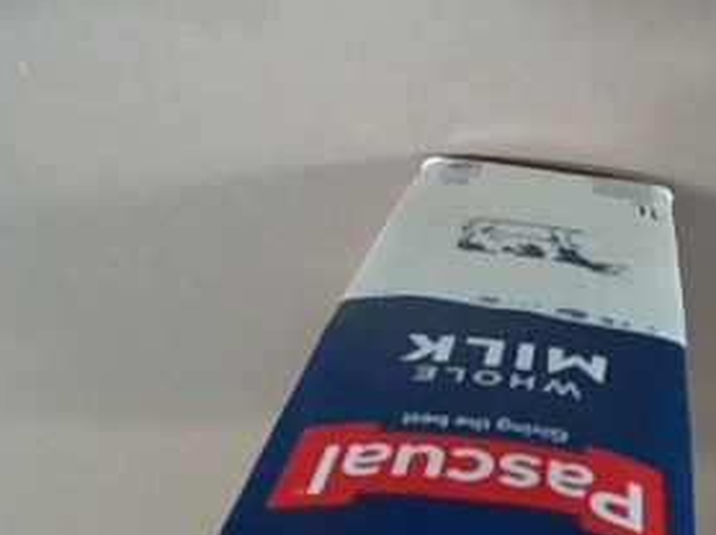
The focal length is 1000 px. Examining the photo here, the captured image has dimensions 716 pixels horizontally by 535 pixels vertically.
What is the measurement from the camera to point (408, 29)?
29.2 centimetres

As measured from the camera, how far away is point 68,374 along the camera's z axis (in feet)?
1.171

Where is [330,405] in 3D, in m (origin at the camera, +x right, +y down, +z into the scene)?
(-0.004, 0.022, 0.160)

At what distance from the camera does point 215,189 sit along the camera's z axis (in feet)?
1.057

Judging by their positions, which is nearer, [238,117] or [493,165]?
[493,165]

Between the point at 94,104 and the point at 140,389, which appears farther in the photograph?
the point at 140,389

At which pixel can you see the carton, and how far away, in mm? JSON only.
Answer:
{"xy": [498, 438], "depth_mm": 148}

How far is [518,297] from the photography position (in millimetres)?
195

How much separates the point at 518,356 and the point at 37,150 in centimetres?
20.8

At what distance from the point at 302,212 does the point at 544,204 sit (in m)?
0.091

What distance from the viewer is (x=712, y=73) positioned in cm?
27.7

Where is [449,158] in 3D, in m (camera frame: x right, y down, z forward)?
(0.028, -0.032, 0.298)

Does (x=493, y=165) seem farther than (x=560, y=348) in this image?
Yes

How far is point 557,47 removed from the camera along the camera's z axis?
284 millimetres

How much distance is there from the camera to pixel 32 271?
13.60 inches

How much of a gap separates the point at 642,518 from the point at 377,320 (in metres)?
0.070

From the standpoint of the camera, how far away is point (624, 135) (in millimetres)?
289

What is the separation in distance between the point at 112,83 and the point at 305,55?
60 mm
